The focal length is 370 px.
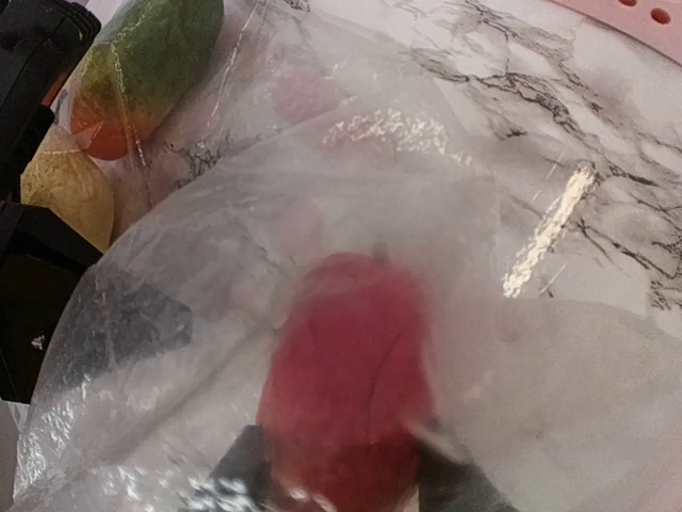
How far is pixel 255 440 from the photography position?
8.1cm

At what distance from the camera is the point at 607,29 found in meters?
0.105

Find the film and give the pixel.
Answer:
(512, 373)

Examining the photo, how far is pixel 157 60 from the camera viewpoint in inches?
6.05

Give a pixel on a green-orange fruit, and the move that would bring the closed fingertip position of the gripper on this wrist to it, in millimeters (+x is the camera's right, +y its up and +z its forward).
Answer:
[150,59], offset (-94, 149, 58)

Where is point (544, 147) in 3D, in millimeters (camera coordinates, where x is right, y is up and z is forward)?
(76, 38, 114)

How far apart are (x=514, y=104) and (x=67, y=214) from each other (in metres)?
0.216

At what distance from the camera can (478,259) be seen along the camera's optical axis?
0.120 m

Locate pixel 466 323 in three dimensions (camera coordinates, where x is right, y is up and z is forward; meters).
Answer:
(0.046, -0.024, 0.119)

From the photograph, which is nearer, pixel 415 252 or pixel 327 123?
pixel 415 252

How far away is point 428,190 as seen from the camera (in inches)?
5.04

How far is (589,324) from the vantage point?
0.102 metres

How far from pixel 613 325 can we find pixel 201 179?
0.185 meters

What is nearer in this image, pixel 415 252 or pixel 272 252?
pixel 415 252

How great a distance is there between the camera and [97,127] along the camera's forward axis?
163mm

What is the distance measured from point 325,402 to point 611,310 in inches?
3.91

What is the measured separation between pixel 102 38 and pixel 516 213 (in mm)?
210

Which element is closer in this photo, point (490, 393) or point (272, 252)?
point (490, 393)

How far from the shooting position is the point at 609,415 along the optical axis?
0.094 metres
